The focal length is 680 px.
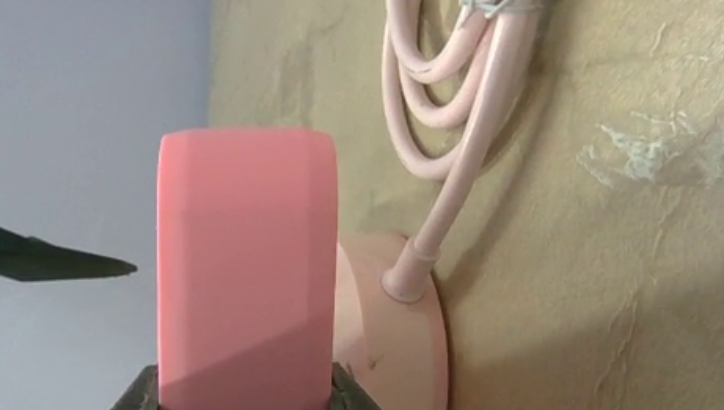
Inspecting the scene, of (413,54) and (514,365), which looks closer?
(514,365)

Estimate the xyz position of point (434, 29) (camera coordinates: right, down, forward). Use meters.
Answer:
(0.023, -0.059, 0.246)

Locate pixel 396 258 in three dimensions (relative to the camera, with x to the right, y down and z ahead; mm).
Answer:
(10, 18, 230)

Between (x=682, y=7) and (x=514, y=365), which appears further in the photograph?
(x=514, y=365)

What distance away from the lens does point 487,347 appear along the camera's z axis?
0.648 feet

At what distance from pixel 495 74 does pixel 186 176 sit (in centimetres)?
9.6

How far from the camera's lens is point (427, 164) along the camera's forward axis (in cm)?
22.8

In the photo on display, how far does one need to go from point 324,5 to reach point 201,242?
0.279 m

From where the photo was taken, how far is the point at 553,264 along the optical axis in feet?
0.573

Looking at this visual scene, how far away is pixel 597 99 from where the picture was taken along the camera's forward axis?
0.543 ft

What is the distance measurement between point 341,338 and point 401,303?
0.078 ft

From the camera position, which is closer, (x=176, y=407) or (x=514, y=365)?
(x=176, y=407)

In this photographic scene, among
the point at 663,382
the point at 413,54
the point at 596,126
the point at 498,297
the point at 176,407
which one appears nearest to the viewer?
the point at 176,407

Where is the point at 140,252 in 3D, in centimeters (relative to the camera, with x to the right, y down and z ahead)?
(-24.5, 5.1, 72.6)

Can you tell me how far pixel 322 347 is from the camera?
114 millimetres

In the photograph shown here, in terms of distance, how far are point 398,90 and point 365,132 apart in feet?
0.128

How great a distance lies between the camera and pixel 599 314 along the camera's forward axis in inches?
6.23

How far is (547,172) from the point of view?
180 millimetres

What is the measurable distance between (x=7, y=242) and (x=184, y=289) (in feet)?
0.642

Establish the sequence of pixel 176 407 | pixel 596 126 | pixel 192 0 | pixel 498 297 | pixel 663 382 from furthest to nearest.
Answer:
pixel 192 0 > pixel 498 297 > pixel 596 126 > pixel 663 382 > pixel 176 407

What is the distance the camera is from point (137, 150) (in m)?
0.749

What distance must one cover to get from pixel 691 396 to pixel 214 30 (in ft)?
2.251

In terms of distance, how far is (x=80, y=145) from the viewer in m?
0.727
